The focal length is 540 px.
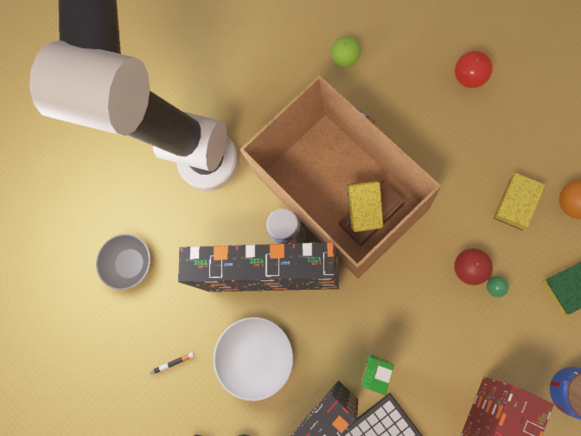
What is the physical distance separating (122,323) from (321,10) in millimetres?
800

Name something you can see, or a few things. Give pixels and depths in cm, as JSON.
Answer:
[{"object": "sponge", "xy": [519, 201], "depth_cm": 103.2}, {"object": "box", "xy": [259, 267], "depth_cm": 90.7}]

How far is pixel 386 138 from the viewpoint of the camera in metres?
0.953

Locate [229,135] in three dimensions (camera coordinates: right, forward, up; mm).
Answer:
(-132, 1178, 179)

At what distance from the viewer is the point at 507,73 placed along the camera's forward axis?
1128 millimetres

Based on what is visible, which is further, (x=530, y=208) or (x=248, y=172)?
(x=248, y=172)

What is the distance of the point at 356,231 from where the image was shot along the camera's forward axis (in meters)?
1.023

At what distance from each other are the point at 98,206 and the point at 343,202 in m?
0.530

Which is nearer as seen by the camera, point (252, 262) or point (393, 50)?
point (252, 262)

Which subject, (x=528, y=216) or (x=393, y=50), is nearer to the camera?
(x=528, y=216)

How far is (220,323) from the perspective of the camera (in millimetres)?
1091

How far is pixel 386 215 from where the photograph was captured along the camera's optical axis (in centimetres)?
105.7

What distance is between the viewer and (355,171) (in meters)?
1.120

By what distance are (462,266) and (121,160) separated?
0.748 m

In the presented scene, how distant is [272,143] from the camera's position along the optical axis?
1.062 m

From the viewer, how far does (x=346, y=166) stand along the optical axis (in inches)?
44.31

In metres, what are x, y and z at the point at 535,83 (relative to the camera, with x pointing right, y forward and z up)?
(0.505, 1.115, 0.277)

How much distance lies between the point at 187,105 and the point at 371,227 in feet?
1.639
